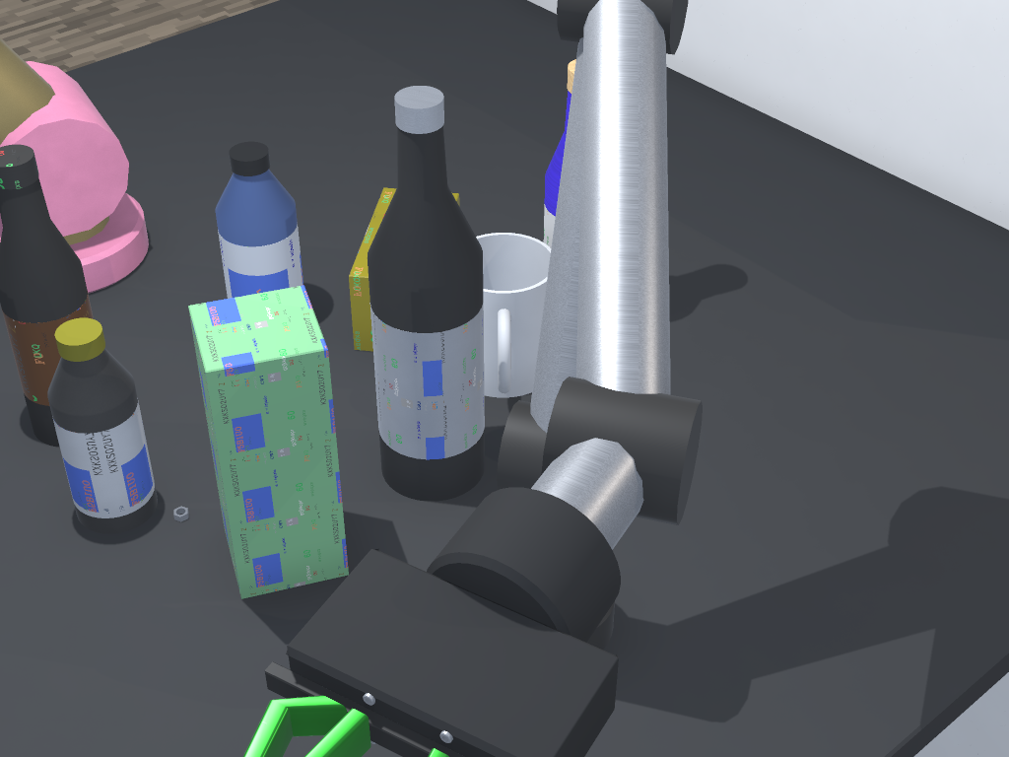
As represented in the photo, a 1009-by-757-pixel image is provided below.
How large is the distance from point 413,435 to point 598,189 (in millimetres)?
342

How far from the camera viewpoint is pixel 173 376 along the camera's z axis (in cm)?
117.2

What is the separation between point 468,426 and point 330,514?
124 mm

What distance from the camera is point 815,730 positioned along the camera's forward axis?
2.960 feet

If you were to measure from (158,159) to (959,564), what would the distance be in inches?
33.21

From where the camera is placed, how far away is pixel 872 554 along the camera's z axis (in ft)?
3.345

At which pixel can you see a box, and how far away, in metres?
[272, 438], 0.911 metres

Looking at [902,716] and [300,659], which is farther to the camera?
[902,716]

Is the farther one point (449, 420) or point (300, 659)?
point (449, 420)

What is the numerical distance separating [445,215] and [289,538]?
233 millimetres

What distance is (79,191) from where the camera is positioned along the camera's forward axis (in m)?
1.212

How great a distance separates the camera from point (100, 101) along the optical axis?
60.16 inches

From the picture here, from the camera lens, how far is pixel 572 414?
65.8 cm

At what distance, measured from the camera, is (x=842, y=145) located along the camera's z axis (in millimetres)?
1447

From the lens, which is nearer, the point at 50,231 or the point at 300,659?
the point at 300,659

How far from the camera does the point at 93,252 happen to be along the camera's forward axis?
1246 mm

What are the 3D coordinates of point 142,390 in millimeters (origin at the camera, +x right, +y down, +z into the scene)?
(-283, 10, 1158)

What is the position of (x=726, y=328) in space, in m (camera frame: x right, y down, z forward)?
(0.183, -0.041, 1.222)
